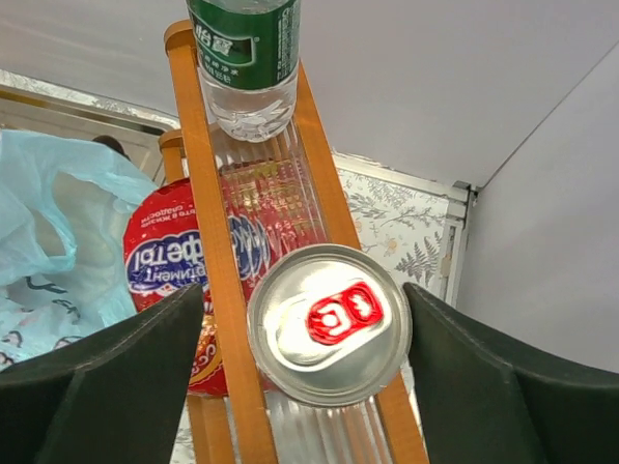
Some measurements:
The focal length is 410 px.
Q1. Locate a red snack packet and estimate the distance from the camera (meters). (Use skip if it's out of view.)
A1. [179, 267], 0.34 m

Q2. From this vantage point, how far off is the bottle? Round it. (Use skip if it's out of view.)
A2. around 0.22 m

